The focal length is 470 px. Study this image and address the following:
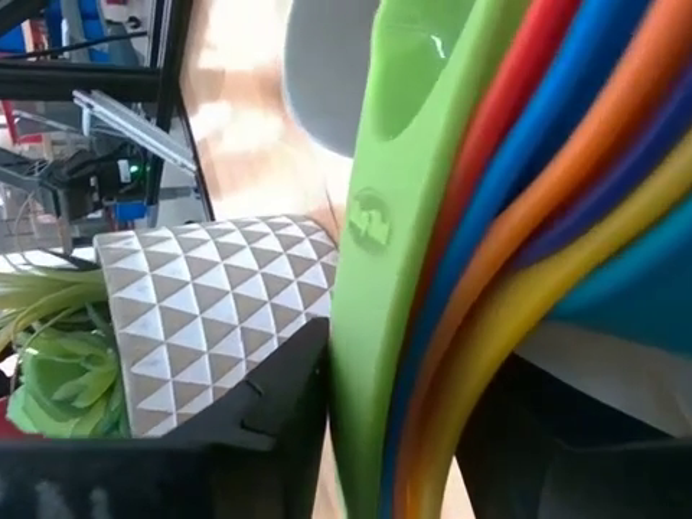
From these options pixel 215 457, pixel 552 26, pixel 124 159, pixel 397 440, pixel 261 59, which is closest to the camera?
pixel 215 457

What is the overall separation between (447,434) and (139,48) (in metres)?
0.608

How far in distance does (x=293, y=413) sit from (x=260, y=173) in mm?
322

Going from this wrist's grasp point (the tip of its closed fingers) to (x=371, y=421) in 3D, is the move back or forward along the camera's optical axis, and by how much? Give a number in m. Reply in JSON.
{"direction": "back", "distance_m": 0.035}

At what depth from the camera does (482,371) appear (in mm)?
72

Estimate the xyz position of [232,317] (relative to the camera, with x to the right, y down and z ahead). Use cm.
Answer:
(-5.5, 2.8, 22.8)

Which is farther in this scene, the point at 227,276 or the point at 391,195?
the point at 227,276

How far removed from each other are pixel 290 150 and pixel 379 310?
0.256m

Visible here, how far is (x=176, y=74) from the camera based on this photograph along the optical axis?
1.736 ft

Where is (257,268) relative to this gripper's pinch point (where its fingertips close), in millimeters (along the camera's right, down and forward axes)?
(-56, -13, 136)

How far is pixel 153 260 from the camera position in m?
0.230

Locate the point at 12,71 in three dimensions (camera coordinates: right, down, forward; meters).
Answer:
(-0.342, -0.193, 0.473)

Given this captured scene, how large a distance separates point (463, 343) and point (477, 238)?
18mm

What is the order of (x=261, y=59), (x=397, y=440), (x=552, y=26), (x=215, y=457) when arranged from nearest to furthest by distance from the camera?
(x=215, y=457) → (x=552, y=26) → (x=397, y=440) → (x=261, y=59)

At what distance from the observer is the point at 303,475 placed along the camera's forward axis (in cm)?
6.9

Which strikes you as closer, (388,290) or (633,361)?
(388,290)

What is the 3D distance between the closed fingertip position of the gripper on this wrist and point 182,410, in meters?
0.146

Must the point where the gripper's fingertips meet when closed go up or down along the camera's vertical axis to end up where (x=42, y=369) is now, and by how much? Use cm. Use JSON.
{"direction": "down", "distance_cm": 3.5}

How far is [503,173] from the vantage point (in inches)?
2.43

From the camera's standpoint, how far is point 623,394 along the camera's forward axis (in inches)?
5.25

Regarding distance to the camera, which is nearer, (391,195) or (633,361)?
(391,195)

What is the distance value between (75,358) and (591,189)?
0.744 feet

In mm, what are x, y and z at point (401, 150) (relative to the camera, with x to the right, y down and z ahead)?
(8, -16, 70)

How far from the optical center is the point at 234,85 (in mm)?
385

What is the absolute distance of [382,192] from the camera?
7.4cm

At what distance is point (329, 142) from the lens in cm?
14.1

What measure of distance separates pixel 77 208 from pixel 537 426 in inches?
29.46
